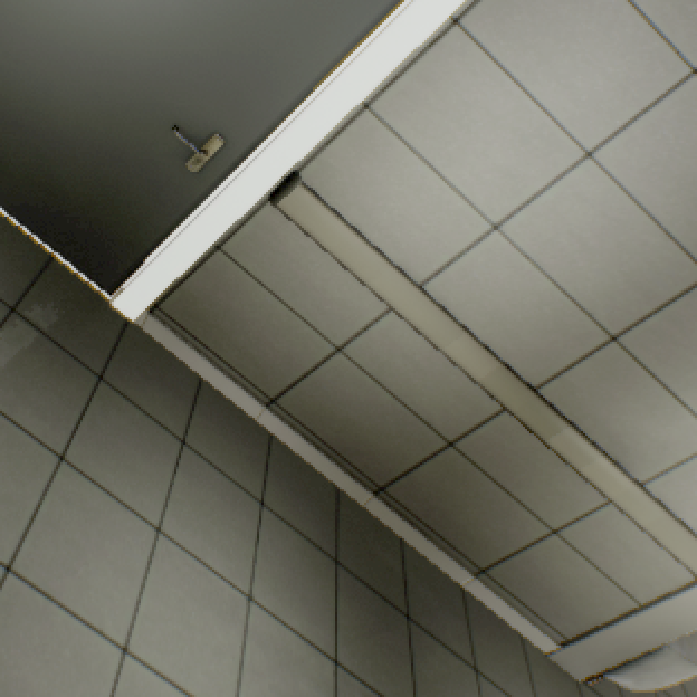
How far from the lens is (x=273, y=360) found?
12.4ft

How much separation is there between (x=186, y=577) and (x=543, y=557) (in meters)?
2.29

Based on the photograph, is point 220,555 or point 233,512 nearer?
point 220,555

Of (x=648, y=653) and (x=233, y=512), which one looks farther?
(x=648, y=653)

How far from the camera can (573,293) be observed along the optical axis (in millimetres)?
3532

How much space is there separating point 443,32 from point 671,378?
202cm

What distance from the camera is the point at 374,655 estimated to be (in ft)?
12.0

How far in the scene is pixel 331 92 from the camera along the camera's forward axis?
2921 mm

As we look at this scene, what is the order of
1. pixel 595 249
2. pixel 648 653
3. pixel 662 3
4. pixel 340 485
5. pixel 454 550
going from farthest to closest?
pixel 648 653 → pixel 454 550 → pixel 340 485 → pixel 595 249 → pixel 662 3

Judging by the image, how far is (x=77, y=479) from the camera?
2.81m

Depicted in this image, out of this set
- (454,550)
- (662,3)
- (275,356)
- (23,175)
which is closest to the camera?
(662,3)

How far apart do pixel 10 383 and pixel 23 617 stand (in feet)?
2.88

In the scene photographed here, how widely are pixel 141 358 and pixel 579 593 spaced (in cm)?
286

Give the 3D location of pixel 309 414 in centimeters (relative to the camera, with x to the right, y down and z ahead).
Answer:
(-24, 32, 397)

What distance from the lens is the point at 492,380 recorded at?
3.76m

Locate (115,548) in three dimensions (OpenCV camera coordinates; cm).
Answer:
(-90, 74, 279)

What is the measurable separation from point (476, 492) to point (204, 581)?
174 cm

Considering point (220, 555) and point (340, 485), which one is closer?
point (220, 555)

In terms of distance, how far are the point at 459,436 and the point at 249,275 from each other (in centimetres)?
141

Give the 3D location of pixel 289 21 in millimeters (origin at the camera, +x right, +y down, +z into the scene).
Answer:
(-235, -1337, 2740)

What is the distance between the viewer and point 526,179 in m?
3.19

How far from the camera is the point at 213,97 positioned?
2.92 m

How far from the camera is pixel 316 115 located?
298 centimetres
